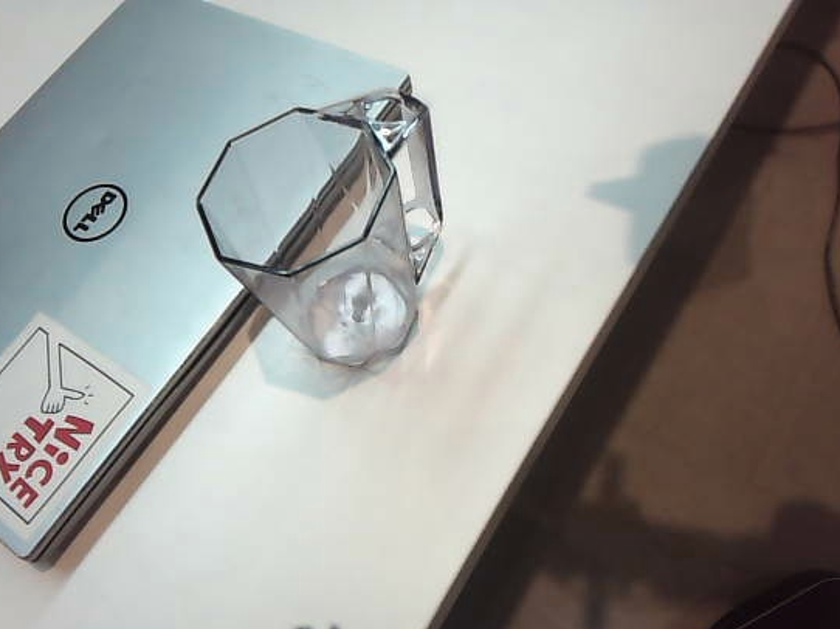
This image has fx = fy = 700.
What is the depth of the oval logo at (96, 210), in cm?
40.6
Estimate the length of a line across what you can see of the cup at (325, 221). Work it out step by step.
Physical span ~ 11.8 cm
Opposite edges: (302, 109), (356, 364)
Apparent span = sqrt((356 - 302)**2 + (364 - 109)**2) = 261 px
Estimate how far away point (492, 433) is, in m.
0.322
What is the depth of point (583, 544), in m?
0.979
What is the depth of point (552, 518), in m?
1.004
